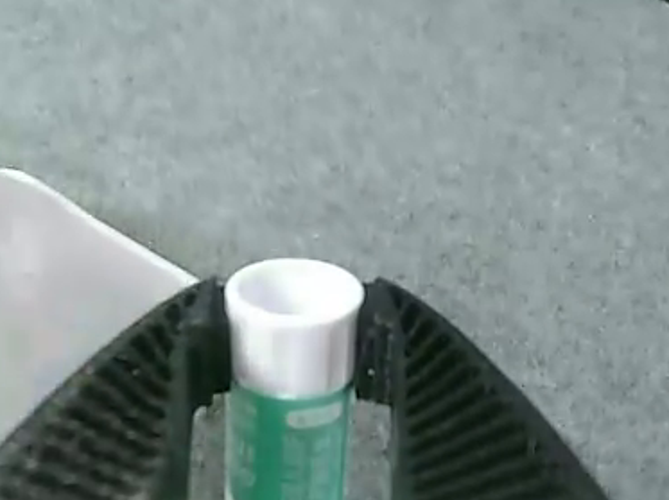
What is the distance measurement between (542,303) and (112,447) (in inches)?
12.86

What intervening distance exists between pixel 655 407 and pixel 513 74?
18.7 cm

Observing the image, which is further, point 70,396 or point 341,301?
point 341,301

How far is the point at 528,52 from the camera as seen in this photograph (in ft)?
1.478

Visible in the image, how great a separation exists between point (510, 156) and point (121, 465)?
1.179 ft

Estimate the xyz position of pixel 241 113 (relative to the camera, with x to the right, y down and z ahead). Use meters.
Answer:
(-0.049, -0.071, 0.422)

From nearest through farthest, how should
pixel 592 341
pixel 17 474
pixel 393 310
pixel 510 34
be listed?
pixel 17 474 < pixel 393 310 < pixel 592 341 < pixel 510 34

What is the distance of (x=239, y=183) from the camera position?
0.407 m

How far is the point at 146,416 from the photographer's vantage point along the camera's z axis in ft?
0.331

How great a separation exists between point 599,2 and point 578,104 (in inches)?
2.92

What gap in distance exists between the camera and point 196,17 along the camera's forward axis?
443 millimetres

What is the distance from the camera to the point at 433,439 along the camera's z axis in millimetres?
98

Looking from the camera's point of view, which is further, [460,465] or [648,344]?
[648,344]

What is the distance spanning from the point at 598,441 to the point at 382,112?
7.57 inches

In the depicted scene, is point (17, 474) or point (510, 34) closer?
point (17, 474)

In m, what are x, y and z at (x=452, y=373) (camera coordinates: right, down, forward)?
(0.016, 0.016, 0.109)

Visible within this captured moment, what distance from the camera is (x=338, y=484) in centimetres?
13.4

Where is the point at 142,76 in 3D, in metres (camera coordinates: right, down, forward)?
(-0.102, -0.092, 0.426)

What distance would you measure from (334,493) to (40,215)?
30.0 cm

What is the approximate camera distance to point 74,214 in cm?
39.4

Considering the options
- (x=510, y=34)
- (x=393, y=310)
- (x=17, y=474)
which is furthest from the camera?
(x=510, y=34)

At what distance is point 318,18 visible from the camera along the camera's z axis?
0.449 meters

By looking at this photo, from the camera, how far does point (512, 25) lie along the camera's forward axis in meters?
0.457
